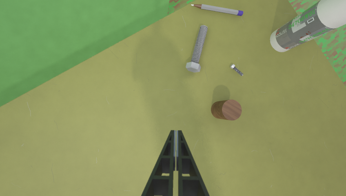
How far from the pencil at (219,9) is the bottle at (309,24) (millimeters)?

approximately 156 millimeters

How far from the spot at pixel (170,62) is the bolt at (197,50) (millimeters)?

approximately 57 millimeters

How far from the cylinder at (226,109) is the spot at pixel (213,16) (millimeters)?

approximately 204 millimeters

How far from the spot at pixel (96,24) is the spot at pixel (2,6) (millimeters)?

approximately 296 millimeters

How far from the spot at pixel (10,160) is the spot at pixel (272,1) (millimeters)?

approximately 597 millimeters

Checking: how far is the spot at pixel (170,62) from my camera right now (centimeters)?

approximately 27.8 centimeters

